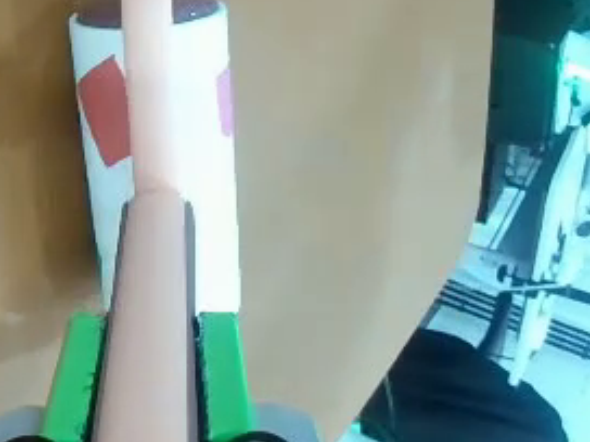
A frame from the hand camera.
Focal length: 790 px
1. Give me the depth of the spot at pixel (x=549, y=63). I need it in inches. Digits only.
60.4
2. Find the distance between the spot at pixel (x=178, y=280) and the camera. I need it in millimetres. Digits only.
141
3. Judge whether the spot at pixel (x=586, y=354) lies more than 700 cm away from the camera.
No.
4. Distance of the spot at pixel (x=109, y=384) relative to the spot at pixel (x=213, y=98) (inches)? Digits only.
3.7
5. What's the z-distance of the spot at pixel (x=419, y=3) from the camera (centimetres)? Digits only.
47.5
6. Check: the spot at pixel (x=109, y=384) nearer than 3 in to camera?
No.
